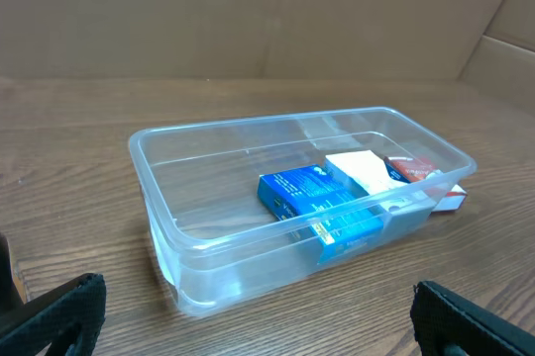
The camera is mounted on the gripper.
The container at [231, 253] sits 4.6 inches from the gripper's fingertips.
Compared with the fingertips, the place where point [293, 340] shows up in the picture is lower.
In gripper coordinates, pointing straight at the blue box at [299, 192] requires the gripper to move down.
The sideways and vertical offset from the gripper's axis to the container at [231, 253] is 0.7 inches to the left and 2.5 inches down.
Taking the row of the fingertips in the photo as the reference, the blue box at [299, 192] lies above it.
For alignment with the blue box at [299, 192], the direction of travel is right.
